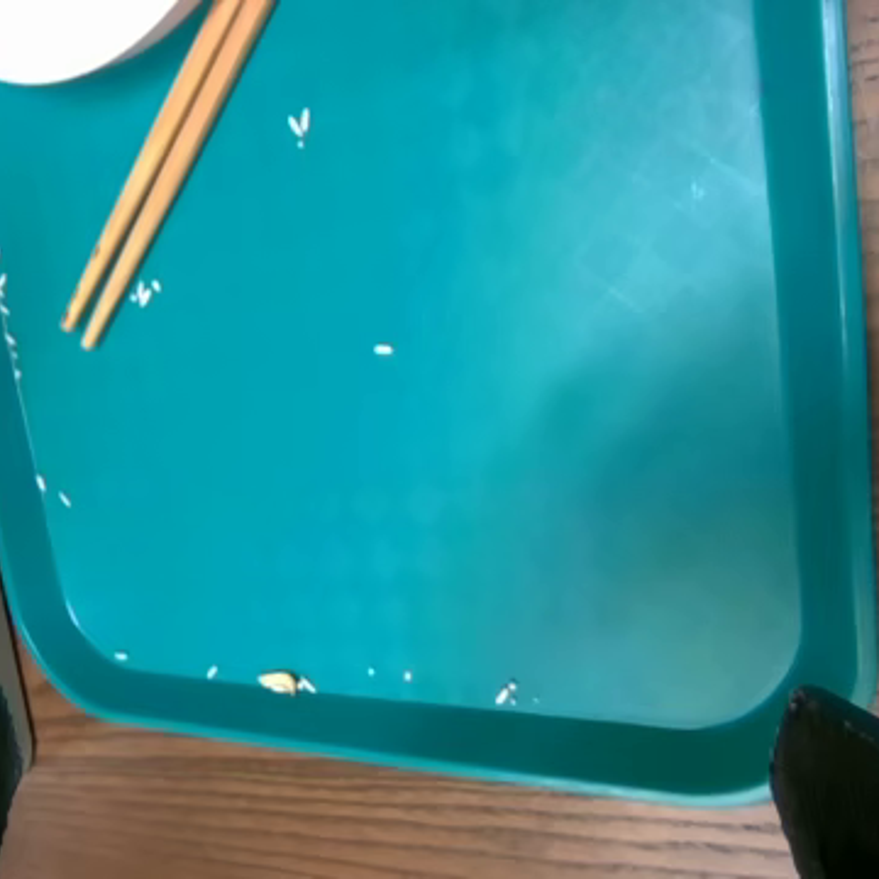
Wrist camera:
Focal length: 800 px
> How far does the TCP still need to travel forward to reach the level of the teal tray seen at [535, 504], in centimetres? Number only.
12.4
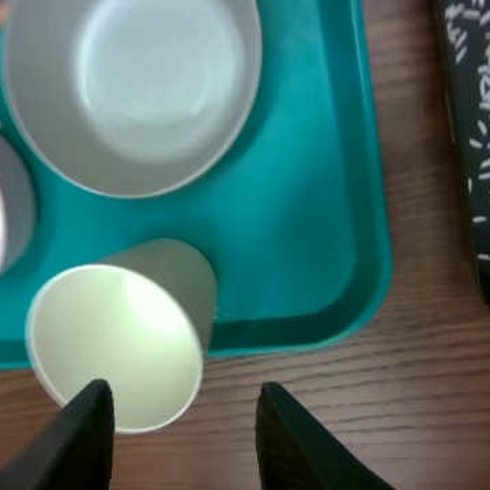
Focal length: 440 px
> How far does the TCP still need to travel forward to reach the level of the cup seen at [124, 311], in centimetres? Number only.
12.1
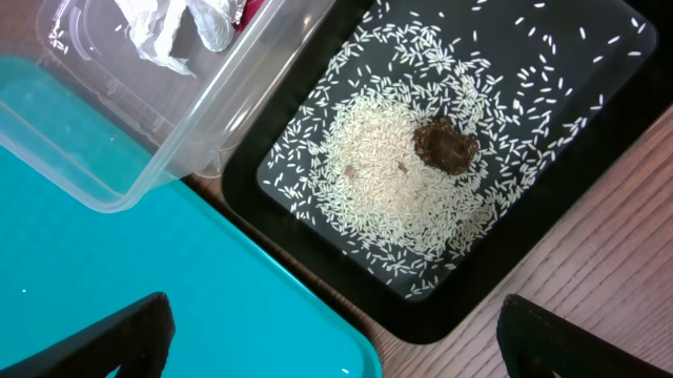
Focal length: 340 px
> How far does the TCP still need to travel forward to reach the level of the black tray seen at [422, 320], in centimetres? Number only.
12.3
